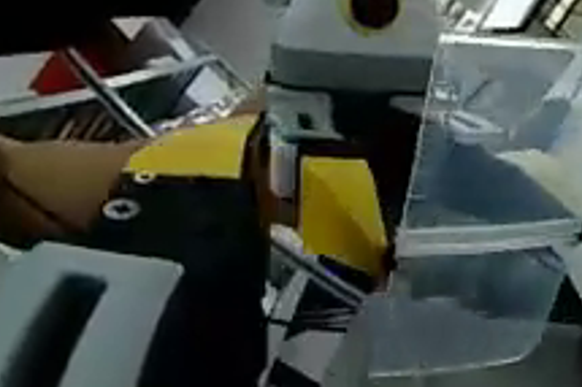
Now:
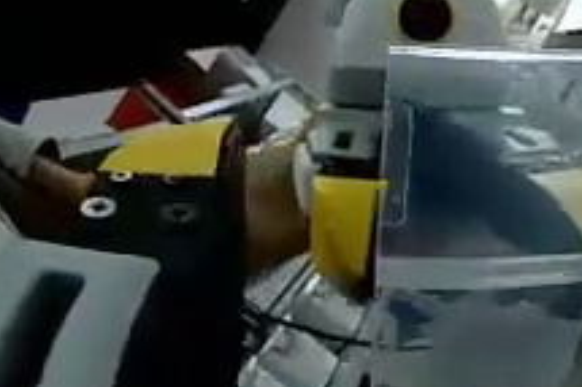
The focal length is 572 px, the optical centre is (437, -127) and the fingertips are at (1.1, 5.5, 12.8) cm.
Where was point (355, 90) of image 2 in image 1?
[310, 72]
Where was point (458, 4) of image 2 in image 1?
out of view
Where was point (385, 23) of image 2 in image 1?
[336, 8]
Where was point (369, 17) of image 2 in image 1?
[320, 1]
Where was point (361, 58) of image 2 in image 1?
[317, 41]
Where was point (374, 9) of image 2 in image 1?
out of view
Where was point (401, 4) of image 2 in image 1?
out of view
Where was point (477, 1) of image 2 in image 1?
out of view
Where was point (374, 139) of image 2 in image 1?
[331, 120]
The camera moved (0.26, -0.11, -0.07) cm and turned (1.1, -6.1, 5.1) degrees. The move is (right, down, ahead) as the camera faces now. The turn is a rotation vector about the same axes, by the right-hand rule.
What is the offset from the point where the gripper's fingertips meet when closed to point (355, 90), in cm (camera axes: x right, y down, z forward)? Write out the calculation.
Same point in image 1: (310, 72)
Lens distortion: too large to triangulate
Depth ≈ 22.7 cm
Right of the camera ≈ -3.4 cm
Down from the camera ≈ 9.2 cm
Offset = (right, down, depth) − fingertips = (-3.4, 9.2, 22.7) − (1.1, 5.5, 12.8) = (-4.5, 3.7, 9.9) cm
Between the fingers? no
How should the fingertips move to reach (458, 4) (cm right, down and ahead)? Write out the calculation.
Same point in image 1: out of view, so can't triangulate
Depth ≈ 23.6 cm
Right of the camera = (x − centre x) × depth / focal length = (458 − 437) × 23.6 / 572 = 0.9 cm
Down from the camera = (y − centre y) × depth / focal length = (4 − (-127)) × 23.6 / 572 = 5.4 cm
Offset = (right, down, depth) − fingertips = (0.9, 5.4, 23.6) − (1.1, 5.5, 12.8) = (-0.2, -0.1, 10.8) cm
Between the fingers? no
